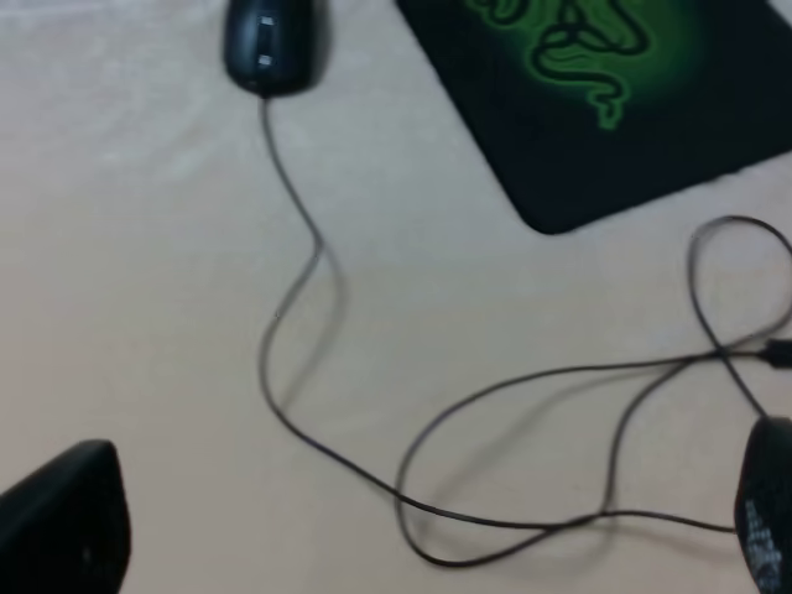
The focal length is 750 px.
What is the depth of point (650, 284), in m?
0.43
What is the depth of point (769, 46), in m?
0.51
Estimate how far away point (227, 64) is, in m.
0.48
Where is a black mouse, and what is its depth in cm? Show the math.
Pixel: (270, 50)
Opposite edges: (224, 48), (317, 48)
Apparent size = 317 - 224 = 93 px
Actual size ≈ 5.9 cm
Distance = focal length * actual size / apparent size = 750 * 5.9 / 93 = 47.6 cm
